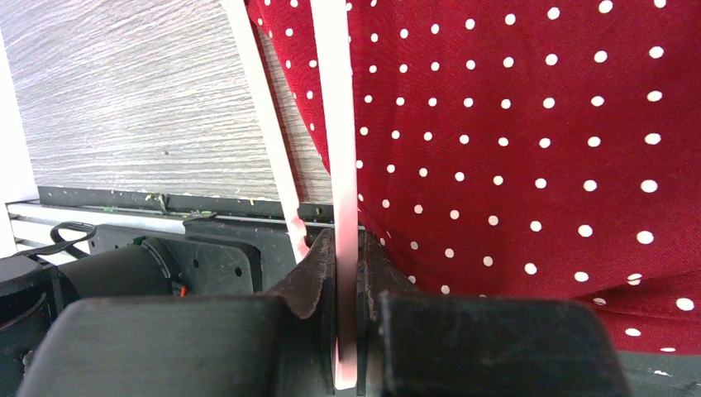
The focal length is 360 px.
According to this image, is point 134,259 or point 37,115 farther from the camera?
point 37,115

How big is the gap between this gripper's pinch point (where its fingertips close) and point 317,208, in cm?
4.4

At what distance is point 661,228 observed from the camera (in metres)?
0.086

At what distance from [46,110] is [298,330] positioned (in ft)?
1.301

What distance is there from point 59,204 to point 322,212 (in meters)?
0.329

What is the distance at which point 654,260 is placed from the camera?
0.087 m

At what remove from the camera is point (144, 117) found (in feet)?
0.823

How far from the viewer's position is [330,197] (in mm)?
182

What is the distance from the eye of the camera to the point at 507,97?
4.34 inches

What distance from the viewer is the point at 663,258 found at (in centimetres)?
8.6

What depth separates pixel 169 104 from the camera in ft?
0.767

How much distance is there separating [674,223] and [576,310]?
0.076 meters

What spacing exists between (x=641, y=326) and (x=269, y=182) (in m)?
0.169

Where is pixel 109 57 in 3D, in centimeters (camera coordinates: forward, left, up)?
(25.8, 17.6, 10.5)

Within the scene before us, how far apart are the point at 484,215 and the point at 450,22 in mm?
64

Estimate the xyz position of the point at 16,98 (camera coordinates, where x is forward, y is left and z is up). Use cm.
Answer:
(35.5, 33.5, 10.2)

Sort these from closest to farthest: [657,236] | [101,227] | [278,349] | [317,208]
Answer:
1. [278,349]
2. [657,236]
3. [317,208]
4. [101,227]

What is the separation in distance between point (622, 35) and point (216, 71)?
7.47 inches

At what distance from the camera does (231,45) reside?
0.643ft

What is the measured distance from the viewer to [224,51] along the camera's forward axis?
20.0cm

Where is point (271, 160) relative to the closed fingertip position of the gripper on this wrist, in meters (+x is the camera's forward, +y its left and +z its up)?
(0.044, 0.040, 0.039)

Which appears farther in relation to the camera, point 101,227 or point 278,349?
point 101,227

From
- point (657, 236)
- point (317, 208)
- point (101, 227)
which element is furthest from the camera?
point (101, 227)

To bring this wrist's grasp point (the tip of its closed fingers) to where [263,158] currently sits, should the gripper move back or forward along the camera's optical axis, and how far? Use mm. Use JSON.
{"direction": "forward", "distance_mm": 50}

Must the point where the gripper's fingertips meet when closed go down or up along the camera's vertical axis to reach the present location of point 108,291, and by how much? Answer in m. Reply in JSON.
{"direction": "down", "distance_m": 0.036}

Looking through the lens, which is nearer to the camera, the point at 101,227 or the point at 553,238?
the point at 553,238

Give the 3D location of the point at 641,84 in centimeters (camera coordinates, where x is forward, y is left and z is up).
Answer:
(9.2, -7.6, 3.0)
